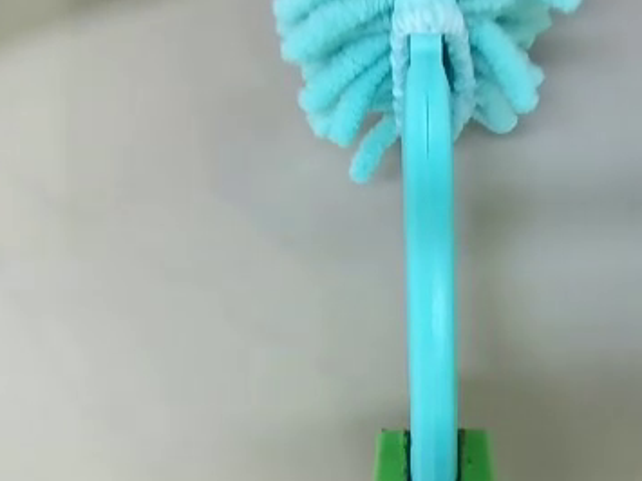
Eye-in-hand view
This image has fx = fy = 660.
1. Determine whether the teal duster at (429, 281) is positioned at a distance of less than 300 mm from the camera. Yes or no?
Yes.
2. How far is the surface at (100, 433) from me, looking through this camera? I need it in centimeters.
25.7 cm.
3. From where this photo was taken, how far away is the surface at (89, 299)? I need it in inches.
10.0 in.
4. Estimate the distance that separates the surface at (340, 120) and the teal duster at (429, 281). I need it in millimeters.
49 mm.
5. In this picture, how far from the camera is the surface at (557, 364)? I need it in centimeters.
19.6 cm.
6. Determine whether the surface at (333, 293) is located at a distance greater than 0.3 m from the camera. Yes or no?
No.
